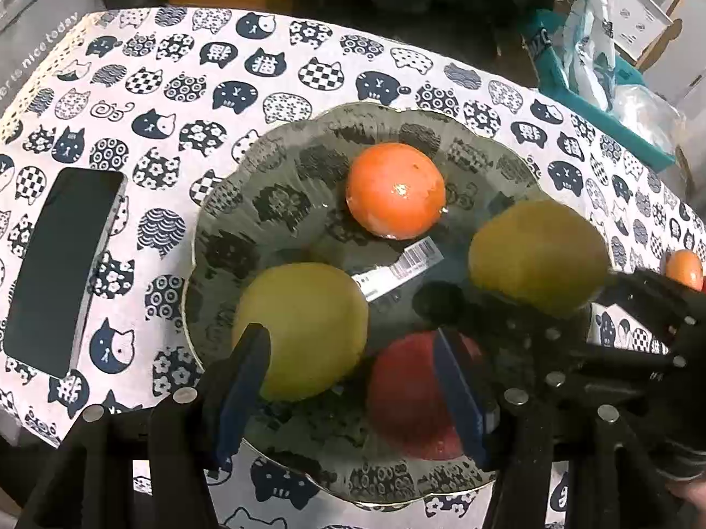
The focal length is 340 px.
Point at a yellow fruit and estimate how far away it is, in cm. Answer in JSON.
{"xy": [313, 309], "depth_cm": 14.7}
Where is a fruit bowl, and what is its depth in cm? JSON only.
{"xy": [279, 211], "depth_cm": 23.3}
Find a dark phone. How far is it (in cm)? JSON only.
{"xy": [65, 290], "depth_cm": 16.6}
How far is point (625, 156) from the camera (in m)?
0.296
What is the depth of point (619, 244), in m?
0.262
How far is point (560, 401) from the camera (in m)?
0.082
